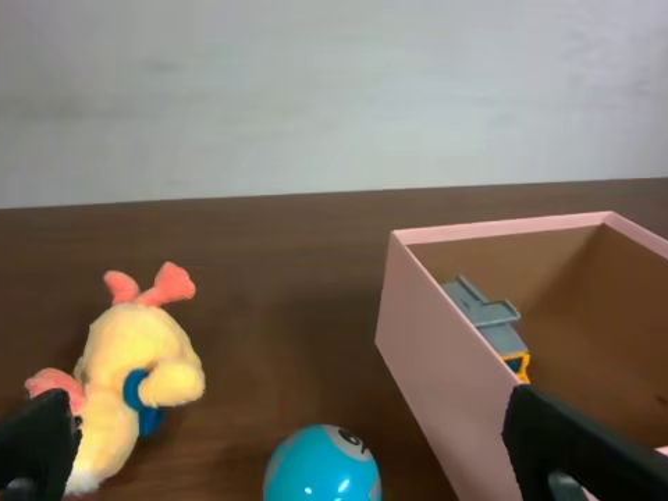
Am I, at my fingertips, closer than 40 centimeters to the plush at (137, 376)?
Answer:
yes
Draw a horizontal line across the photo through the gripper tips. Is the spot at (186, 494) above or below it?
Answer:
below
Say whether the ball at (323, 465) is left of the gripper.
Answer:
no
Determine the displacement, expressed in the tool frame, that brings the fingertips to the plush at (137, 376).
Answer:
left: 93 millimeters; down: 110 millimeters; forward: 134 millimeters
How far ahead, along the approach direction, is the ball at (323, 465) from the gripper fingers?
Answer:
72 millimeters
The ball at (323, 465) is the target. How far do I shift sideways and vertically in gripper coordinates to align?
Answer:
right: 13 millimeters; down: 108 millimeters
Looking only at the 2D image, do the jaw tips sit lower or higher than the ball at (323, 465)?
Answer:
higher
